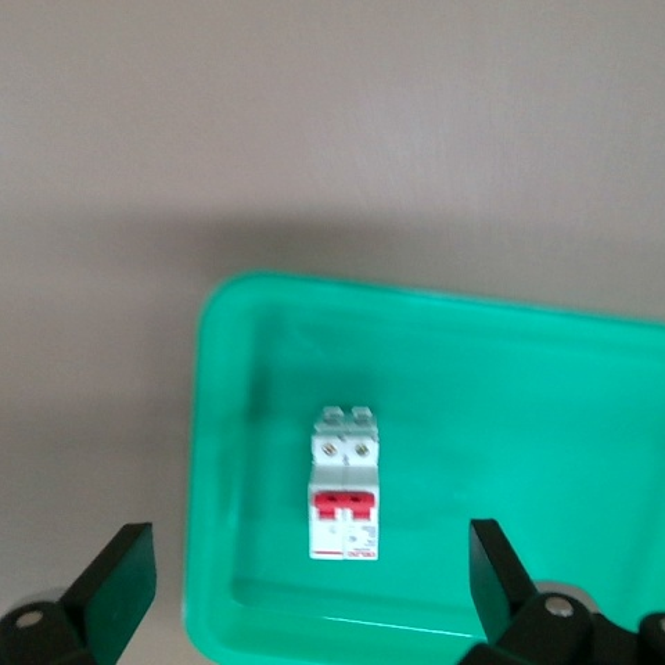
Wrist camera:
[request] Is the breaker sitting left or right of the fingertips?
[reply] right
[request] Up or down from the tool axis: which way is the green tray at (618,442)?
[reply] down
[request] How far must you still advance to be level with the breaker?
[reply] ~11.3 centimeters
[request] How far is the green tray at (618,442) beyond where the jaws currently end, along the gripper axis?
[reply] ~16.7 centimeters
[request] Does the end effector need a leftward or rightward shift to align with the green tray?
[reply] right
